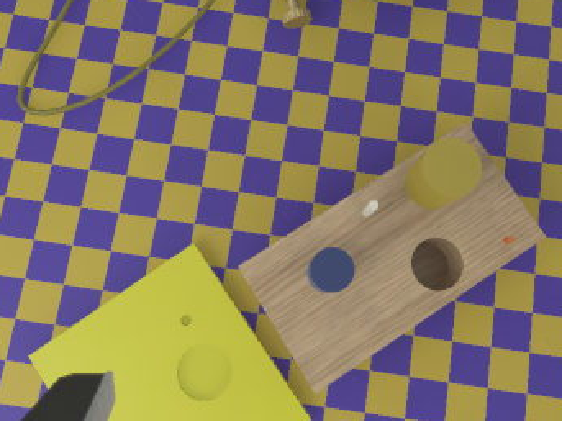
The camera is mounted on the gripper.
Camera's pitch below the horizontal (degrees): 83
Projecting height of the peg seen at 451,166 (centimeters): 6.2
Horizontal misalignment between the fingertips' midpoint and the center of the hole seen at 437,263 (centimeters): 9.8
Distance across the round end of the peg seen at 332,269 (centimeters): 2.7
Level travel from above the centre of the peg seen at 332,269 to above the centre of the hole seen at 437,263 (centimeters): 7.8
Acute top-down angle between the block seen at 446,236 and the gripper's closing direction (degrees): 33
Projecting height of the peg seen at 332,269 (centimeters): 6.3
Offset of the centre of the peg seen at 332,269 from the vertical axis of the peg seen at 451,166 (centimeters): 9.9
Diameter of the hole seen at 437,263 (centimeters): 3.7
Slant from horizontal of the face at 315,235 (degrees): 0
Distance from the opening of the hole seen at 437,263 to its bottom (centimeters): 4.4
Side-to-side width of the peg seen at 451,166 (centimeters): 3.8
